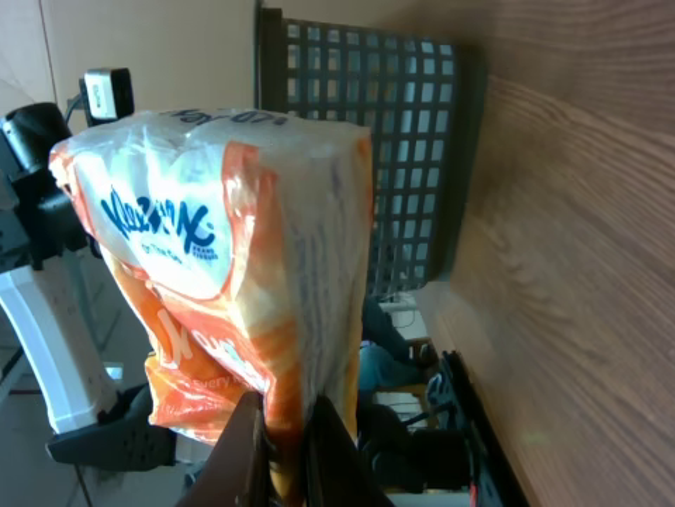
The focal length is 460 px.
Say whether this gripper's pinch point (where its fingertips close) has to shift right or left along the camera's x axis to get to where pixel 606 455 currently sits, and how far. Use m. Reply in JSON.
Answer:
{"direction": "right", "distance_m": 0.208}

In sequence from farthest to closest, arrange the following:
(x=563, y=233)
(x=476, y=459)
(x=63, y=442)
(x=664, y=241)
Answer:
(x=476, y=459)
(x=63, y=442)
(x=563, y=233)
(x=664, y=241)

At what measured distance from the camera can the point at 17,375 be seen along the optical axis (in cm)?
366.1

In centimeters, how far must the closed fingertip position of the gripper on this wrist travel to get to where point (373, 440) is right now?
45.6

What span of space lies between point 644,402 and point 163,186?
0.362m

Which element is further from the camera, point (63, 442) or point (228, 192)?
point (63, 442)

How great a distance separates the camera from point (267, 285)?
0.066 metres

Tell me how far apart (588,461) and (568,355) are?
82 millimetres

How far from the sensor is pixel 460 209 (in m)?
0.644

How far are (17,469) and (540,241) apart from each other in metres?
4.702

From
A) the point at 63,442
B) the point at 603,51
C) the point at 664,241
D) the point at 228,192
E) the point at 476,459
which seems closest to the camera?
the point at 228,192

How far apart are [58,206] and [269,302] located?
0.448 m

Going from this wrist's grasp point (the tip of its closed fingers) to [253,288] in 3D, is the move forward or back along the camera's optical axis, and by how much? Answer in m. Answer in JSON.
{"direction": "back", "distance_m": 0.028}

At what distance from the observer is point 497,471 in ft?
1.627

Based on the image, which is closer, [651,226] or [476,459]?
[651,226]

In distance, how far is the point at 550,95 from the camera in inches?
17.24

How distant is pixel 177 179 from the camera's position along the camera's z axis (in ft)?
0.216

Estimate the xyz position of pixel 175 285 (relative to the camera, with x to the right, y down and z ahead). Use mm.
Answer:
(-27, 5, 73)

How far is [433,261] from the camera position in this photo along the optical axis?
0.671 m

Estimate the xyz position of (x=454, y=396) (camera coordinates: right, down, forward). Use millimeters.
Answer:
(147, 181, 593)

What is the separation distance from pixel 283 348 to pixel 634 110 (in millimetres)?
360

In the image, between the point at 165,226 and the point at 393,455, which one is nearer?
the point at 165,226

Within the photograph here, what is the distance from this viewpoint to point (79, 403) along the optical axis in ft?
1.492

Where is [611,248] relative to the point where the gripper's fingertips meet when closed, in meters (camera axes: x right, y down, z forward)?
(0.211, -0.038, 0.262)

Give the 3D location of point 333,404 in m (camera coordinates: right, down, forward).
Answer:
(-0.001, 0.029, 0.087)

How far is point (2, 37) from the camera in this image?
35.12 inches

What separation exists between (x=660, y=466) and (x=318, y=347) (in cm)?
33.5
